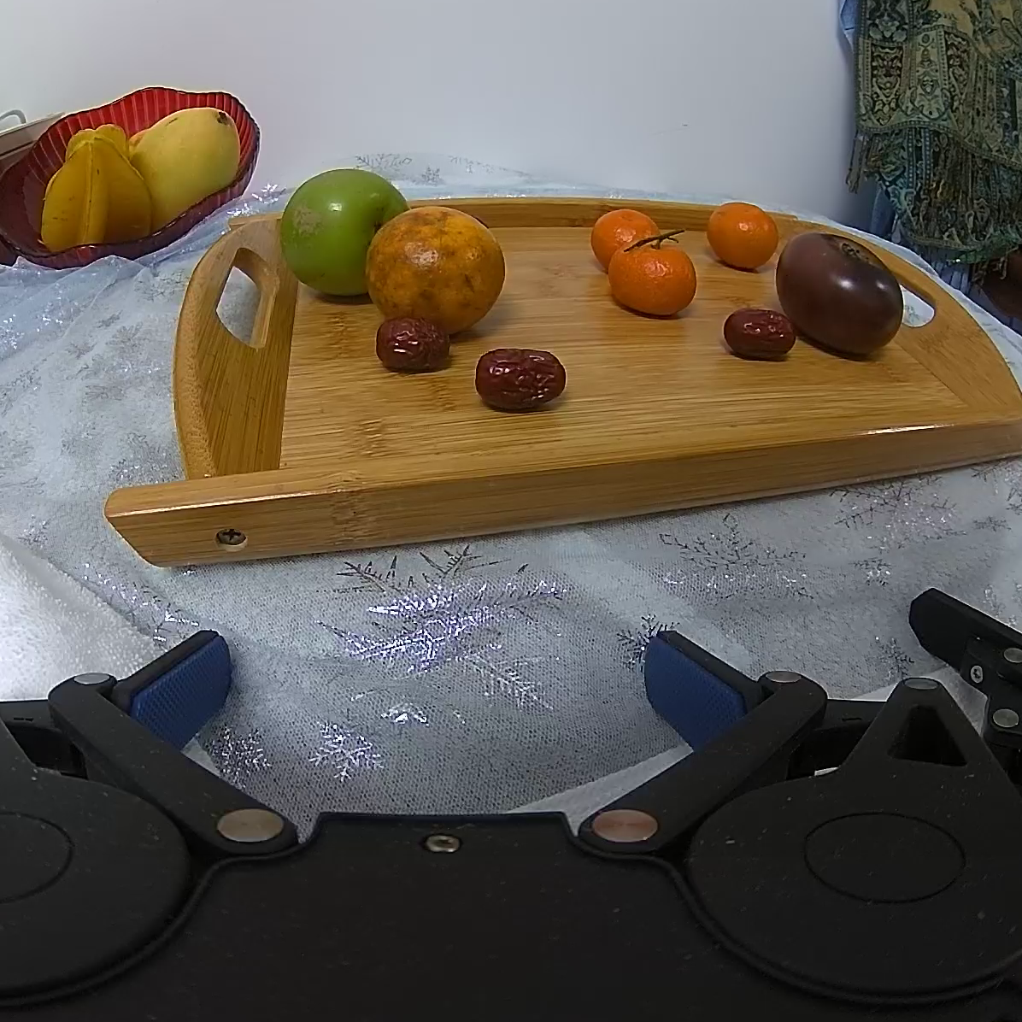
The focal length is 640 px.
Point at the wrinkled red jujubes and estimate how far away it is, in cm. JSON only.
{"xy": [519, 378], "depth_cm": 19.8}
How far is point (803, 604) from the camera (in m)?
0.16
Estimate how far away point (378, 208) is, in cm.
24.9
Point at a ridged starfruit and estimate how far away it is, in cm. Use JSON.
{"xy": [91, 192], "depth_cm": 32.5}
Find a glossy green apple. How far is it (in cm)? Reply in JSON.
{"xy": [330, 222], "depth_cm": 24.4}
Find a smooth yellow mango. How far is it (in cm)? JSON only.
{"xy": [185, 162], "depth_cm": 36.1}
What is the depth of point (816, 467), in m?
0.18
